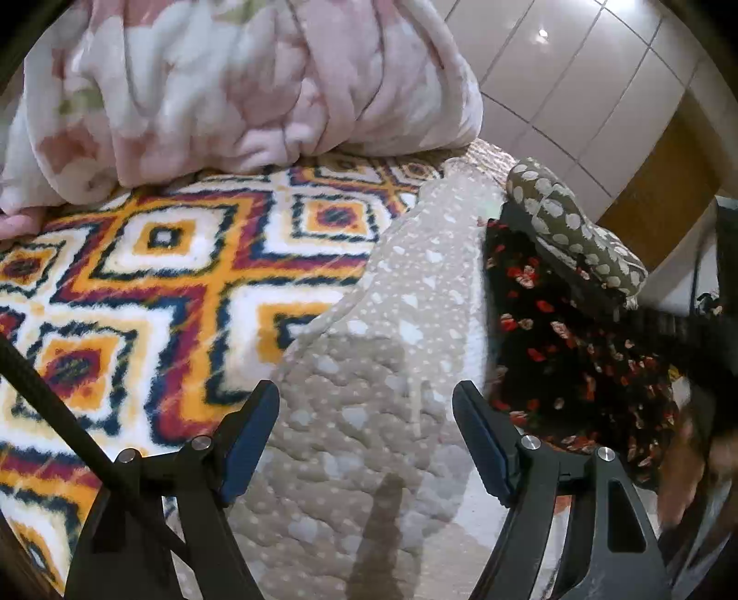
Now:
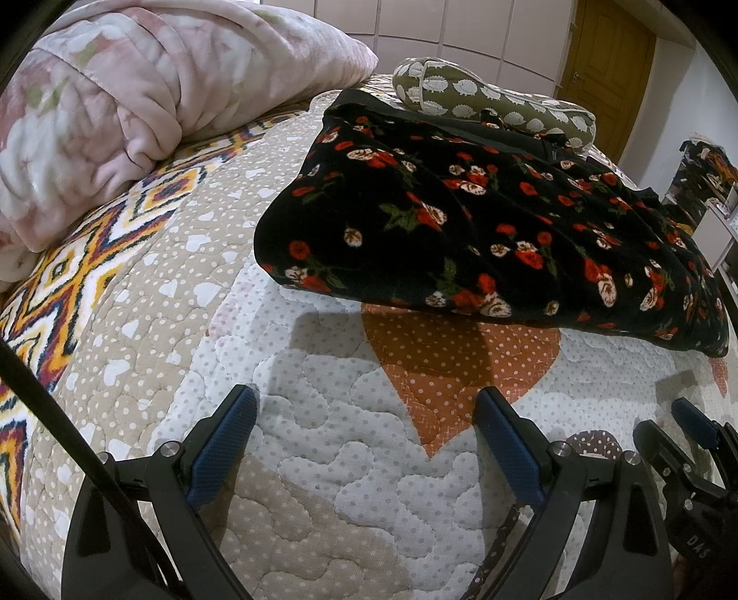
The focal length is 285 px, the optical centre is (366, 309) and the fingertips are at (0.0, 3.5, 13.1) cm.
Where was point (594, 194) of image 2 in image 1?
[640, 378]
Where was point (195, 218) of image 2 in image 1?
[397, 294]
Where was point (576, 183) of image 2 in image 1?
[631, 366]
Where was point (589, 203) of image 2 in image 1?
[635, 387]
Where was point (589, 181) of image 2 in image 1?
[638, 366]
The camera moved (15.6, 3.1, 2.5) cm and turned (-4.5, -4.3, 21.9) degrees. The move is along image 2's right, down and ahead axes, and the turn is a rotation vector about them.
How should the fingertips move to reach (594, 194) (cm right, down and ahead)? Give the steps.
Same point in image 1: (640, 378)
Lens distortion: too large to triangulate
Depth: about 16.0 cm
Right of the camera: about 18.4 cm
Down from the camera: about -9.4 cm
From the fingertips = (right, down, depth) - fingertips = (18.4, -9.4, 16.0) - (0.0, 3.5, 13.1) = (18.4, -12.9, 2.9) cm
If I closed now, would that point be between the fingertips? no
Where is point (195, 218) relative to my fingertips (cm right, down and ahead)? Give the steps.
Same point in image 1: (397, 294)
Lens distortion: too large to triangulate
Depth: about 17.5 cm
Right of the camera: about -12.7 cm
Down from the camera: about -6.8 cm
From the fingertips = (right, down, depth) - fingertips = (-12.7, -6.8, 17.5) - (0.0, 3.5, 13.1) = (-12.7, -10.3, 4.4) cm
If I closed now, would that point be between the fingertips? no
